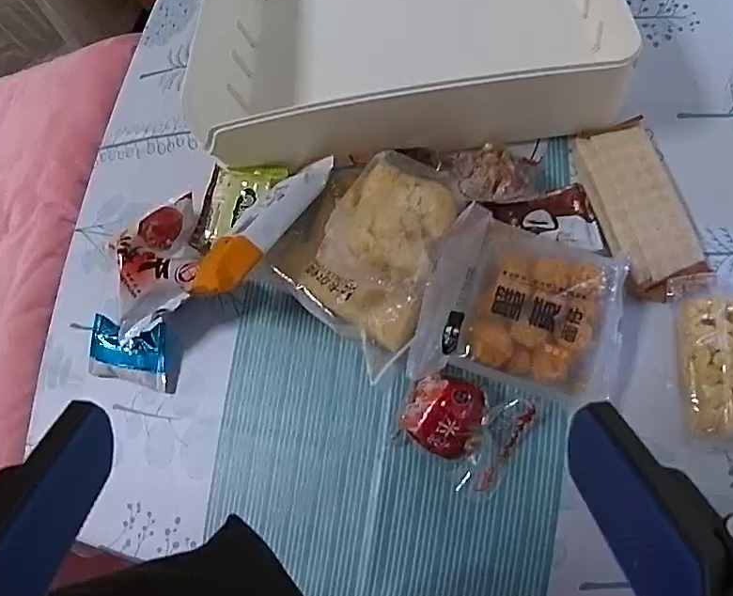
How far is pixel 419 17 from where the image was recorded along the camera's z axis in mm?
458

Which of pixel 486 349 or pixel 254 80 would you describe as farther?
pixel 254 80

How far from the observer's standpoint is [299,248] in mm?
376

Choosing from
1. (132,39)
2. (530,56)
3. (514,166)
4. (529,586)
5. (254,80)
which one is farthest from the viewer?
(132,39)

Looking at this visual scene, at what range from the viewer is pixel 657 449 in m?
0.312

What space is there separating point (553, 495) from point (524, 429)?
4.6 cm

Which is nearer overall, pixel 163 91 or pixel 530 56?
pixel 530 56

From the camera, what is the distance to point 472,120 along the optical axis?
1.203 feet

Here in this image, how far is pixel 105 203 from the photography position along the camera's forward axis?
49.7cm

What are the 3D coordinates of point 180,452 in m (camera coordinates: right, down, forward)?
(-0.134, 0.115, 0.396)

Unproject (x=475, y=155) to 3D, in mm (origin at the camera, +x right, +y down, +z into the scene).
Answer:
(76, -97, 383)

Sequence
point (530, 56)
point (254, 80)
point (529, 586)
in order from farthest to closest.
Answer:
point (254, 80)
point (530, 56)
point (529, 586)

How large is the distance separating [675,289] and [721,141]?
0.129 metres

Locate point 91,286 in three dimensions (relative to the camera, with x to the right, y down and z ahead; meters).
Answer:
(-0.244, -0.007, 0.470)

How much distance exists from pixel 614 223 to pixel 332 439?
0.759 feet

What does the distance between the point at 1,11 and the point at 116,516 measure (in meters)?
1.585

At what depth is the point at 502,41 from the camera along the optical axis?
16.81 inches

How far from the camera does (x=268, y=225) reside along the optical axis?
1.179 ft

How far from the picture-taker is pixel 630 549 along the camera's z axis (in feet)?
0.287

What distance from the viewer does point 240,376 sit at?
402 mm

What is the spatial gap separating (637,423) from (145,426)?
1.138ft

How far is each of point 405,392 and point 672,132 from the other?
0.882ft

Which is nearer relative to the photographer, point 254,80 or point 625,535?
point 625,535
